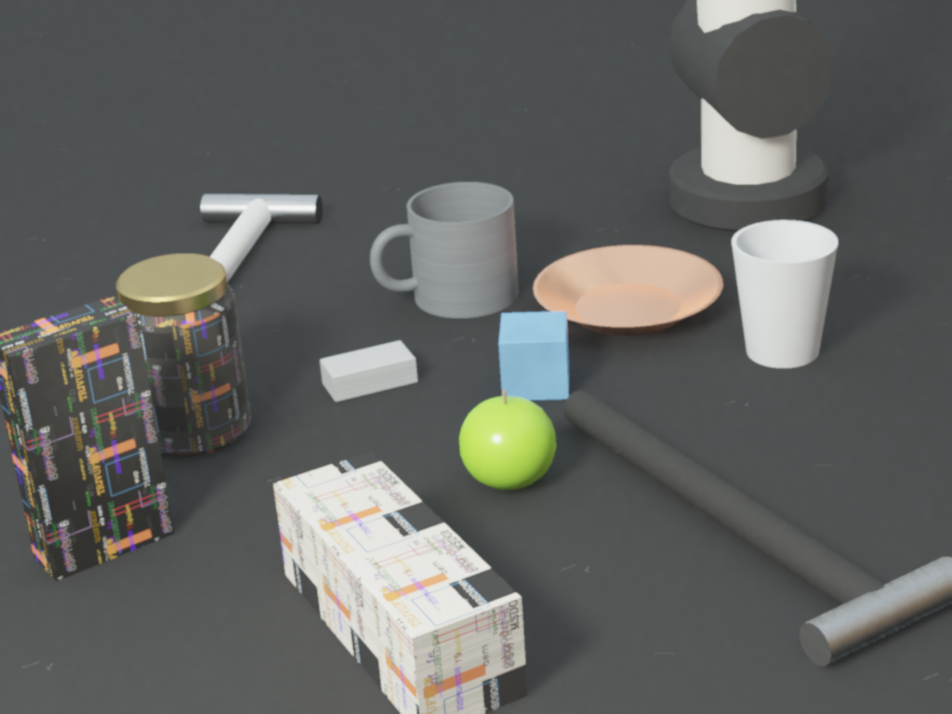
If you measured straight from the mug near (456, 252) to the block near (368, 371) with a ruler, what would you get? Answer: approx. 0.15 m
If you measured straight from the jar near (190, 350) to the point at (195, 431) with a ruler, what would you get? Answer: approx. 0.06 m
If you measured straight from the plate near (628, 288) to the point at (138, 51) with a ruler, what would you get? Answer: approx. 0.92 m
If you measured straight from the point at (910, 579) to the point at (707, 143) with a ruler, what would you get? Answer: approx. 0.63 m
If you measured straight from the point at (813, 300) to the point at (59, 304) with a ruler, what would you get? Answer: approx. 0.65 m
